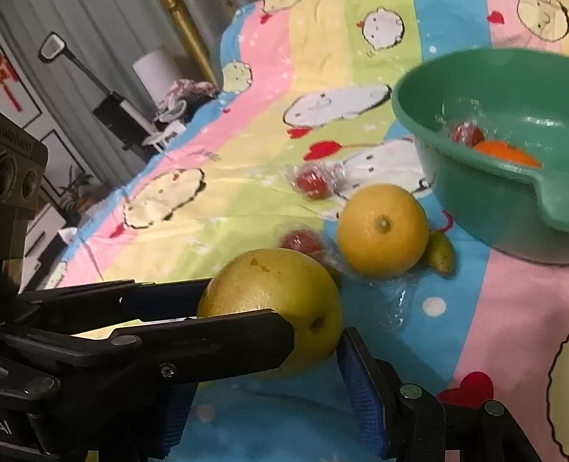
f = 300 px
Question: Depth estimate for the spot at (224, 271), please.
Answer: It's about 4.6 in away.

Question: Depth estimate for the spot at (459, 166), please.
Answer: It's about 5.0 in away.

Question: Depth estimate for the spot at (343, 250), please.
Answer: It's about 6.2 in away.

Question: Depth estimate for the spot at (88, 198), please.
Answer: It's about 78.3 in away.

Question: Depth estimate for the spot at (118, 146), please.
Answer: It's about 66.7 in away.

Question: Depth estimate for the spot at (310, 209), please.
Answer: It's about 9.6 in away.

